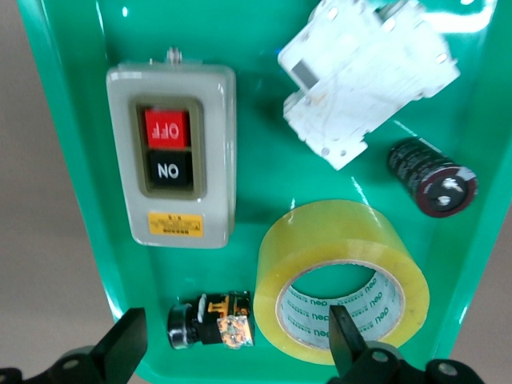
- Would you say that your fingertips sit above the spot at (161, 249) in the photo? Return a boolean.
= False
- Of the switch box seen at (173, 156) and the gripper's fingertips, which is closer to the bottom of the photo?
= The gripper's fingertips
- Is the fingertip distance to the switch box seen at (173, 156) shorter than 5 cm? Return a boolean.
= False
